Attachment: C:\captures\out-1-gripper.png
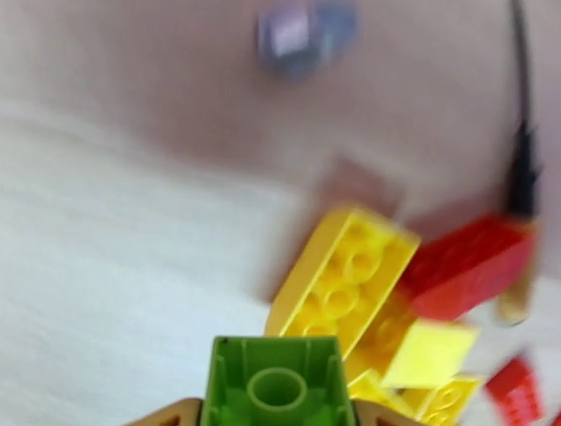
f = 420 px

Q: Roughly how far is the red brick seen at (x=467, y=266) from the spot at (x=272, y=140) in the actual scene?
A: 9.0 centimetres
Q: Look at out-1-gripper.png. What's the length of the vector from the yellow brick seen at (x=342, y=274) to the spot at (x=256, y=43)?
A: 8.7 centimetres
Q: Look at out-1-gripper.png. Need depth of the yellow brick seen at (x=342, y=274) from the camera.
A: 14.6 centimetres
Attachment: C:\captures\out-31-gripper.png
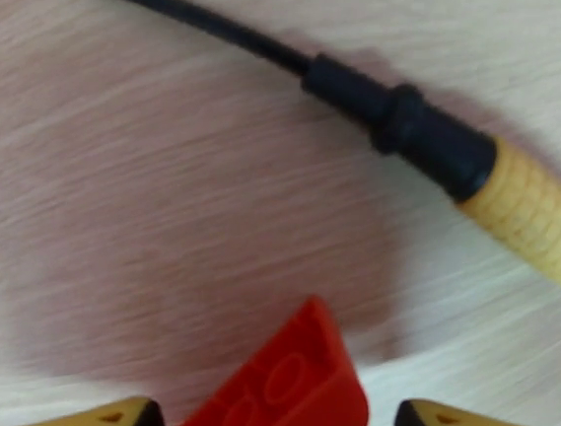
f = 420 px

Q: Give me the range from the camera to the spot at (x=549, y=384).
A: 11.7 centimetres
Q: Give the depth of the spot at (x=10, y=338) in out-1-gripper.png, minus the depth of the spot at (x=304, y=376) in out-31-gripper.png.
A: 6.9 centimetres
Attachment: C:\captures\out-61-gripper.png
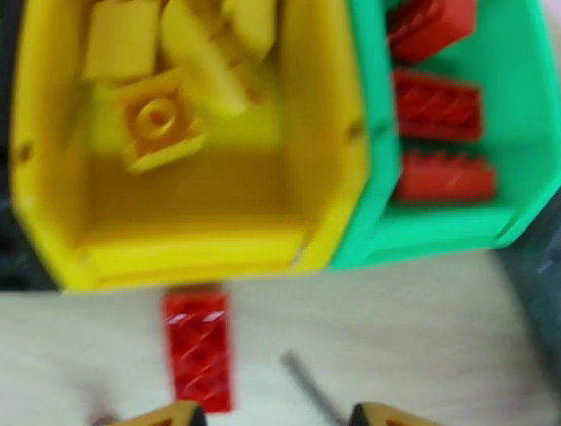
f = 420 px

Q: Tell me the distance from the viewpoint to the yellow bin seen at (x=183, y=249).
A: 16.4 centimetres
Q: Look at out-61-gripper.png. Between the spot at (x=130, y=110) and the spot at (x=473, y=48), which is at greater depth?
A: The spot at (x=473, y=48)
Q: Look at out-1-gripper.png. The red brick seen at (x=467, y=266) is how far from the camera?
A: 15.1 centimetres
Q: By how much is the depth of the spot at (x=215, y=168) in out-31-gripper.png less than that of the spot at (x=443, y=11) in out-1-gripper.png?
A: 5.7 centimetres
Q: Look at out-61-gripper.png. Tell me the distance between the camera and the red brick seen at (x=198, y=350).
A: 18.7 centimetres
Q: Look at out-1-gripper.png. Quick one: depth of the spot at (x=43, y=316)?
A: 14.8 centimetres
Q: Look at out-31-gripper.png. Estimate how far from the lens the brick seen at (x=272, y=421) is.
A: 7.6 centimetres
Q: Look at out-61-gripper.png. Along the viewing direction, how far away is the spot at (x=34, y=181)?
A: 11.7 centimetres
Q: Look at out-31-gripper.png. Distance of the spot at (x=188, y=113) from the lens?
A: 8.5 centimetres
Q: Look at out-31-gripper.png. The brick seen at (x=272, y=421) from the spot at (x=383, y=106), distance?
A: 6.6 centimetres
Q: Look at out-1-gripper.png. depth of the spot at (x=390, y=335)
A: 15.7 centimetres
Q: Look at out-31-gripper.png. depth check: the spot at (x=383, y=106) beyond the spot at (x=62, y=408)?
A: Nope
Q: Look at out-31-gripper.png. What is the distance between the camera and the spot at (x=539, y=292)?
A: 10.5 centimetres
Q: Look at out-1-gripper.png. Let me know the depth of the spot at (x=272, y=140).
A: 14.8 centimetres
